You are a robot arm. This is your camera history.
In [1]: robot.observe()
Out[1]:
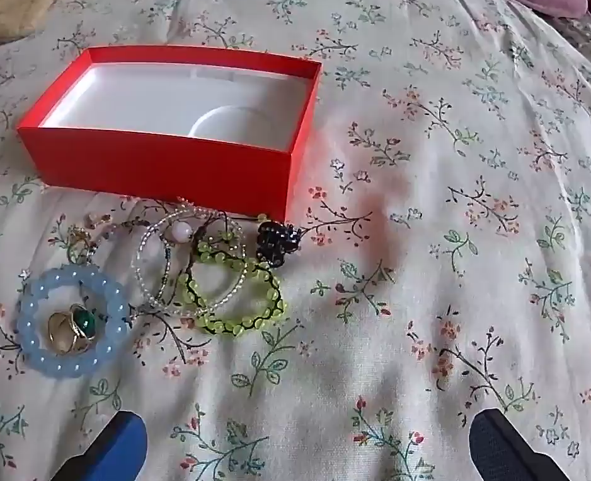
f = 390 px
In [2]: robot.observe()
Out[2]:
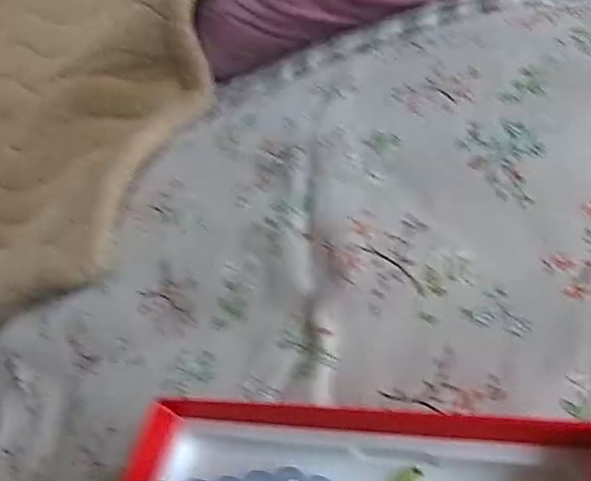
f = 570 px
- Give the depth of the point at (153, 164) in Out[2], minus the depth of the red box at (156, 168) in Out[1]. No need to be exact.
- 0.28 m
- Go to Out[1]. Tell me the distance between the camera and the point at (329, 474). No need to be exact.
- about 0.15 m
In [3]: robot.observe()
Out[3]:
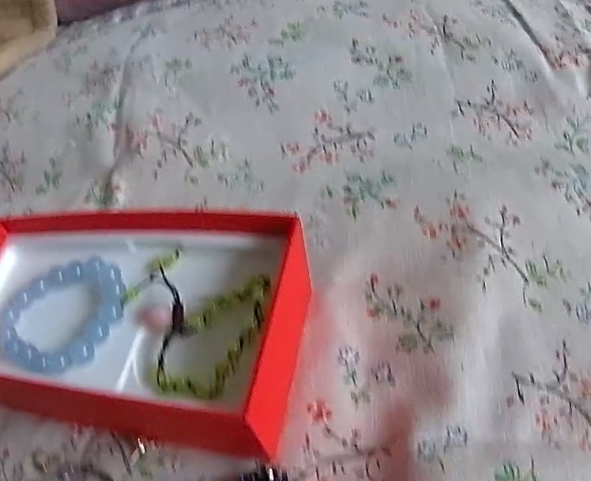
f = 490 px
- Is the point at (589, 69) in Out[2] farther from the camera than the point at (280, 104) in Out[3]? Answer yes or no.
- no
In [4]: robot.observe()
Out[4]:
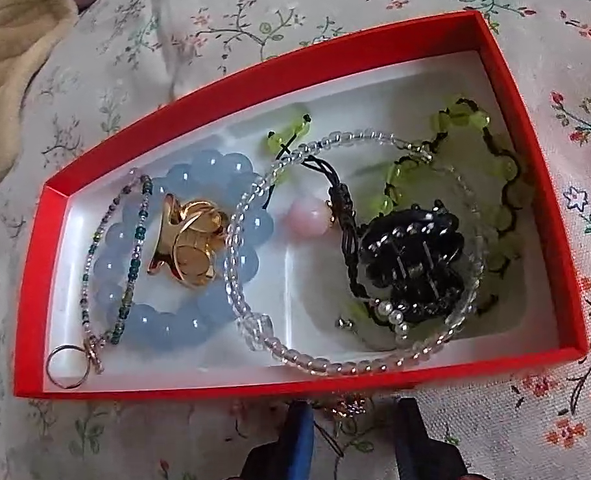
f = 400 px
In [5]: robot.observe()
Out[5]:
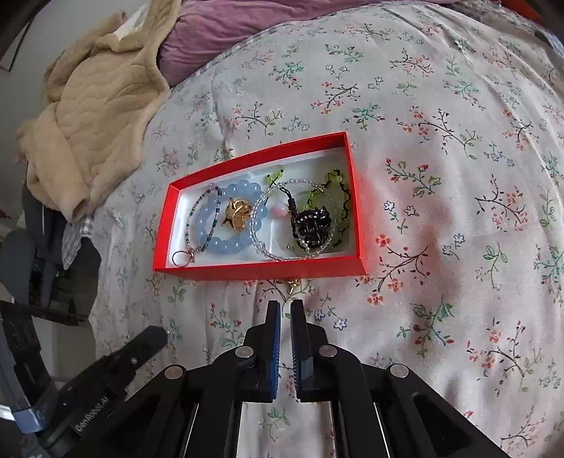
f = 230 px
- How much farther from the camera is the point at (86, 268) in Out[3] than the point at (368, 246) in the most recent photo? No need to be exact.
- 0.06 m
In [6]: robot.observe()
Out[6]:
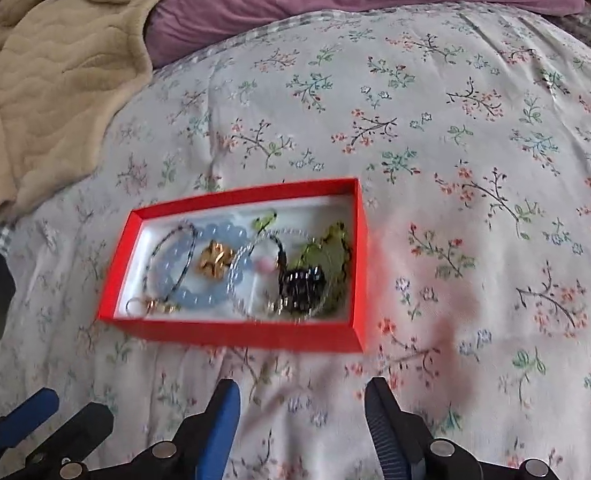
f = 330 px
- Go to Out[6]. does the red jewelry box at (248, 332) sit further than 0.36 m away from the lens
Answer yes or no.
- no
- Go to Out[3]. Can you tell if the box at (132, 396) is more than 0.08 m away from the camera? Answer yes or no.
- yes
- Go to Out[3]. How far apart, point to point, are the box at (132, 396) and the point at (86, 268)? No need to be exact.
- about 0.09 m
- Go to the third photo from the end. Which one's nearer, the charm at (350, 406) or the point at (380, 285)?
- the point at (380, 285)
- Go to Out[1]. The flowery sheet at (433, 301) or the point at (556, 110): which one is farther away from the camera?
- the point at (556, 110)
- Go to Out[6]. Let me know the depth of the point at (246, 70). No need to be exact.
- about 0.36 m
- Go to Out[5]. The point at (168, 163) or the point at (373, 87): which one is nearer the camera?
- the point at (373, 87)
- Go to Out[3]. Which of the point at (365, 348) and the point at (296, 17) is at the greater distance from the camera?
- the point at (296, 17)
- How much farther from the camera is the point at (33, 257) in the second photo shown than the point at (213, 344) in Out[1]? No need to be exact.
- 0.30 m
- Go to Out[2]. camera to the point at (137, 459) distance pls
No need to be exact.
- about 0.22 m
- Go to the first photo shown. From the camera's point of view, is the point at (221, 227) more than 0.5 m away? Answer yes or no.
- no
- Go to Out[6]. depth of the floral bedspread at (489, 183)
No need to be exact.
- about 0.22 m
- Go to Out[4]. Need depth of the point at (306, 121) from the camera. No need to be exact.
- about 0.12 m
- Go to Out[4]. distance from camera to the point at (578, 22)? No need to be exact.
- about 0.12 m
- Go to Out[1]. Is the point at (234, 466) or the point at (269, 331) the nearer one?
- the point at (234, 466)
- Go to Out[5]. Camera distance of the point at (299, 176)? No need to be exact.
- about 0.17 m
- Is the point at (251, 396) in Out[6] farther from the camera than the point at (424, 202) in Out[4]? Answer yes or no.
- yes
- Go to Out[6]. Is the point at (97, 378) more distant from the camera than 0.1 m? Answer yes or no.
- yes
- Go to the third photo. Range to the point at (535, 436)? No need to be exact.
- about 0.18 m
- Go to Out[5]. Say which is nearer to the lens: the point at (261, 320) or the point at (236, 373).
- the point at (236, 373)
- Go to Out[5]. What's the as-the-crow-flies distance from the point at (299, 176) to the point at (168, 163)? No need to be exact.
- about 0.27 m
